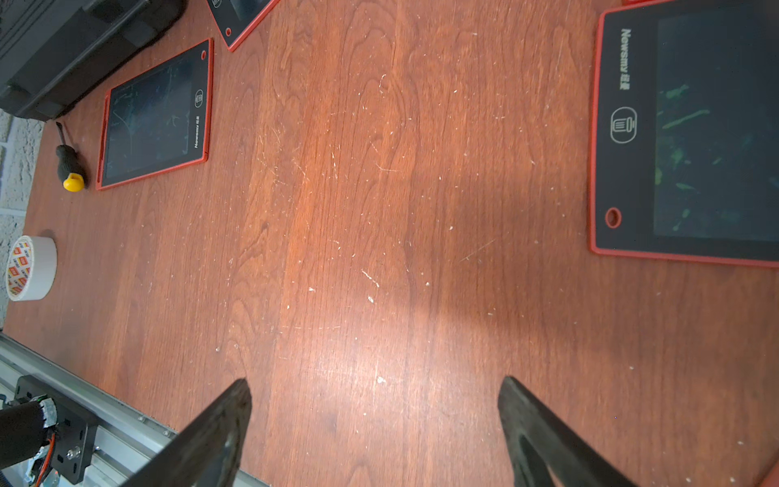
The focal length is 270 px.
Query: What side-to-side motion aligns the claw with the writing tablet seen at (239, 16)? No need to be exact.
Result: 16 cm left
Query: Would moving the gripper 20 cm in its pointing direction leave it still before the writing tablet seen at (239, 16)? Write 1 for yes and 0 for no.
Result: 1
